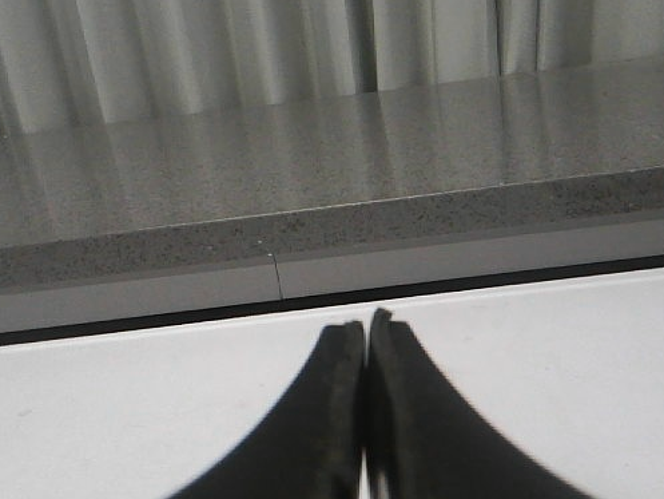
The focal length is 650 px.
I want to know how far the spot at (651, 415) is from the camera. about 40.3 cm
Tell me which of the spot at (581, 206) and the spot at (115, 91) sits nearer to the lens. the spot at (581, 206)
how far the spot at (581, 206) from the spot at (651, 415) about 20.6 cm
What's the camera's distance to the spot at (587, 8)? about 108.4 cm
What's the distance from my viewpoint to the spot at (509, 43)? about 108.5 cm
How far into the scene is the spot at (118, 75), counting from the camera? about 111.5 cm
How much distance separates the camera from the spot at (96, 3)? about 106.0 cm
